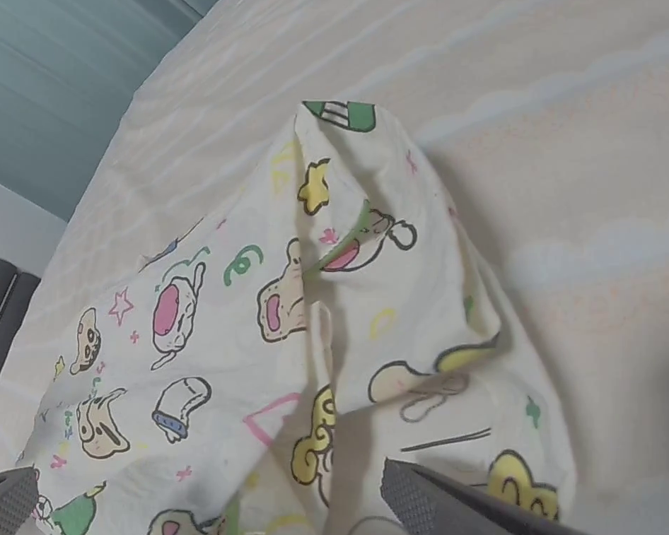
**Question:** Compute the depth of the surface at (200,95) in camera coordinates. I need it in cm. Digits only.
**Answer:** 49.4

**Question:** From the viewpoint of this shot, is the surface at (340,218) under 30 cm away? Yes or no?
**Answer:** yes

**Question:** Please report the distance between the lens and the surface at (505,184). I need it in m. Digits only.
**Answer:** 0.144

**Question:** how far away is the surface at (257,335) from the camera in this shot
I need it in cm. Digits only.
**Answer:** 13.3

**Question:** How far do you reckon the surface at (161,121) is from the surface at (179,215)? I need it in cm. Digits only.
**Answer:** 35.7

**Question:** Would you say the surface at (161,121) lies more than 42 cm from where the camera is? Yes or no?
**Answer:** yes

